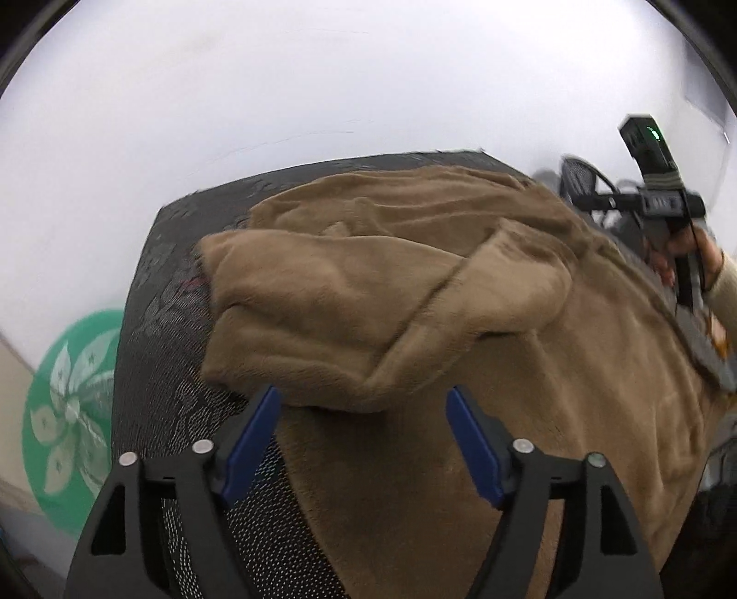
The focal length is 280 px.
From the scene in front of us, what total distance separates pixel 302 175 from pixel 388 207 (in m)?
0.21

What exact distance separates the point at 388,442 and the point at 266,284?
11.9 cm

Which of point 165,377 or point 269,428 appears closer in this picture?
point 269,428

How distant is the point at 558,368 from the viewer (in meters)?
0.18

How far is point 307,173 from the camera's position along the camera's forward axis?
440 millimetres

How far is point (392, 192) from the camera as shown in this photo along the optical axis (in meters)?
0.34

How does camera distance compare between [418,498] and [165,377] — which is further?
[165,377]

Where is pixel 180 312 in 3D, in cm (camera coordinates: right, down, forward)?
(-17.0, 0.1, 22.4)

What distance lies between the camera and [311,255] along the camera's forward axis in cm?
19.0

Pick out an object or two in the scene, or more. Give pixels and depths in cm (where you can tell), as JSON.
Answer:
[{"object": "dark patterned table", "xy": [152, 368], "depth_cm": 18.0}, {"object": "brown fleece garment", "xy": [460, 378]}, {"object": "white flower", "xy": [69, 414]}]

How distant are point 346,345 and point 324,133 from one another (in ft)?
1.48

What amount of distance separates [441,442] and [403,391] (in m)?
0.04

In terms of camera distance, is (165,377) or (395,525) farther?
(165,377)

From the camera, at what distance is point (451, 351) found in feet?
0.52

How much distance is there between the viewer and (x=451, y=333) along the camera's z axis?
157 millimetres

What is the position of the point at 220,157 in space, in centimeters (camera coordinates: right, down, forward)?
(-24.8, -26.7, 39.3)

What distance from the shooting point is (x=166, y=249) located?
0.29 meters

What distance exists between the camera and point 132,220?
0.37 meters
